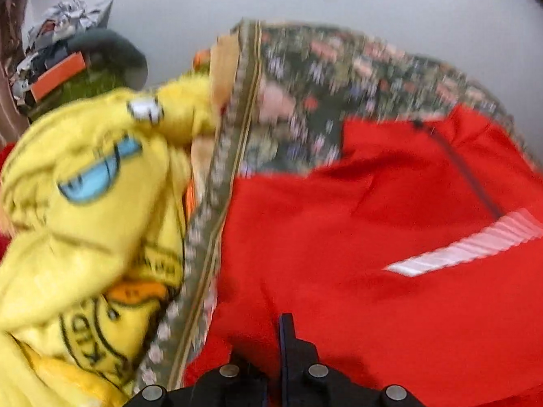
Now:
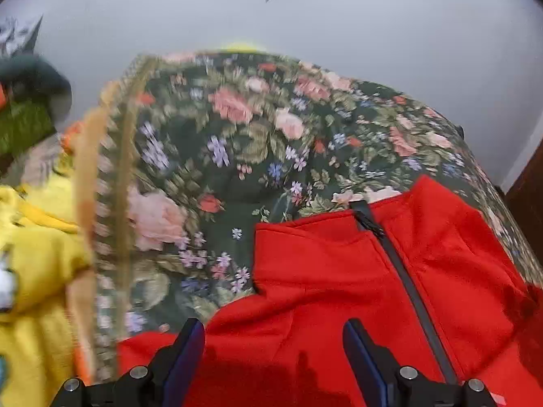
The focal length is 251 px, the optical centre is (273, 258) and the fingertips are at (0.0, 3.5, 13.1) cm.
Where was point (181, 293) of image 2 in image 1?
[286, 157]
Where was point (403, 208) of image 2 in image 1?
[447, 120]
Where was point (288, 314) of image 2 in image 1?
[370, 173]
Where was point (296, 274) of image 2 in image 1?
[374, 145]
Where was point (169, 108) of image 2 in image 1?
[281, 44]
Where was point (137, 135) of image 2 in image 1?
[263, 53]
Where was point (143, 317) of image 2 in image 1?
[255, 167]
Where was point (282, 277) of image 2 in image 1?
[365, 150]
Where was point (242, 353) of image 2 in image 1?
[336, 190]
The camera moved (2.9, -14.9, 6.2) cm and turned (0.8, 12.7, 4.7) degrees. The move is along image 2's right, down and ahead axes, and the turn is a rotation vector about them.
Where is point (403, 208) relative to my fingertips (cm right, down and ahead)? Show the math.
In image 1: (447, 120)
Lens distortion: too large to triangulate
Estimated depth ≈ 22.7 cm
Right of the camera ≈ 13.3 cm
Down from the camera ≈ -5.1 cm
Offset = (right, down, depth) - fingertips = (13.3, -5.1, 22.7) - (0.0, 3.5, 13.1) = (13.3, -8.6, 9.6) cm
Would closing now pinch that exact spot? no
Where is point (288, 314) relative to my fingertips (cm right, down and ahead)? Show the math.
In image 1: (370, 173)
Lens distortion: too large to triangulate
Estimated depth ≈ 21.5 cm
Right of the camera = (x - centre x) × depth / focal length = (288 - 273) × 21.5 / 251 = 1.3 cm
Down from the camera = (y - centre y) × depth / focal length = (314 - 258) × 21.5 / 251 = 4.8 cm
Offset = (right, down, depth) - fingertips = (1.3, 4.8, 21.5) - (0.0, 3.5, 13.1) = (1.3, 1.3, 8.4) cm
Would closing now pinch that exact spot? no
